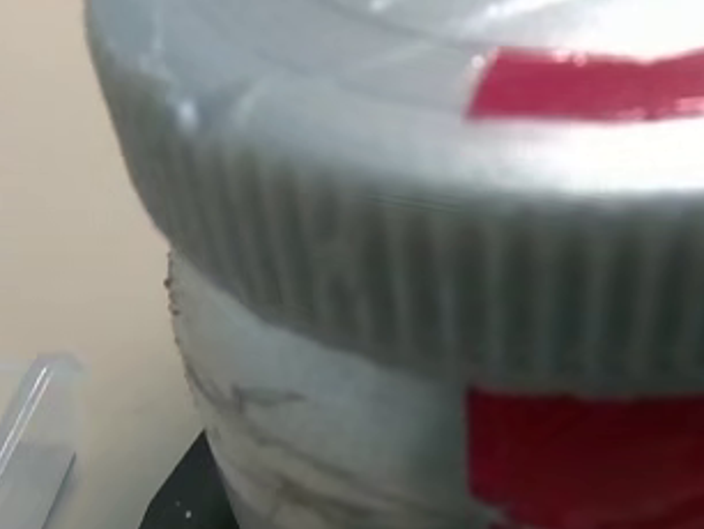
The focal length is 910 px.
Question: what is distance of the spot at (486, 134) to the camera
(in cm) Roughly is fine. Reply in plain English.
Answer: Roughly 5 centimetres from the viewpoint.

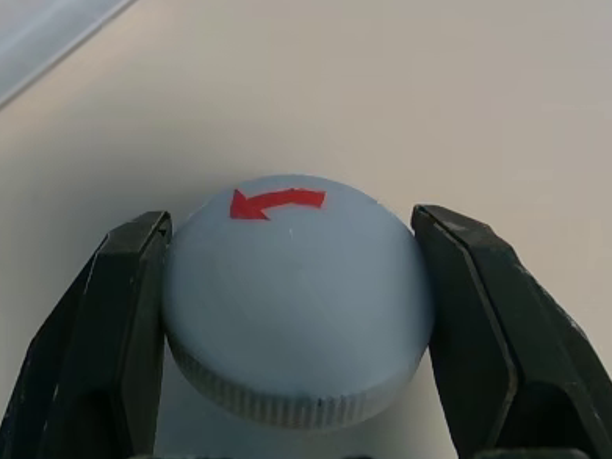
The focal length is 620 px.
Question: what is distance of the round grey cap at (298, 295) to the camera
(in cm) Roughly is fine. Reply in plain English.
Answer: Roughly 11 centimetres from the viewpoint.

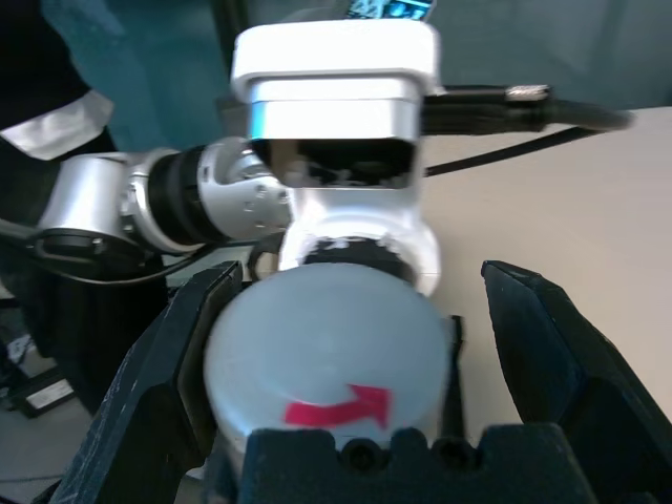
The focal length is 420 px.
Question: what is distance of the lid at (327, 348) to the camera
(in cm) Roughly is fine. Reply in plain English.
Answer: Roughly 9 centimetres from the viewpoint.

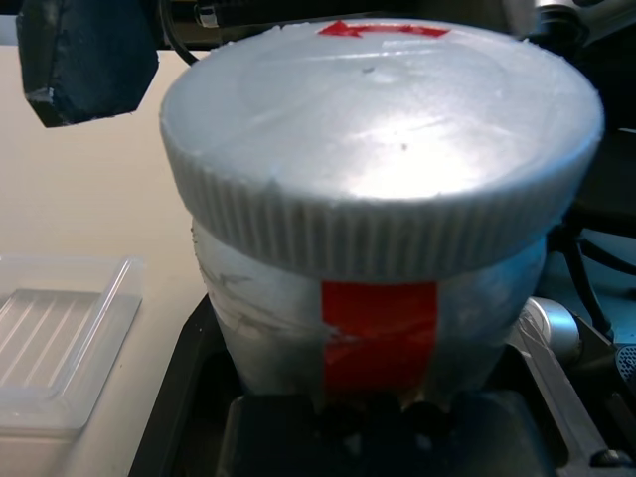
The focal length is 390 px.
Question: what is distance of the spot at (127, 446) to the camera
(in cm) Roughly is fine. Reply in plain English.
Answer: Roughly 19 centimetres from the viewpoint.

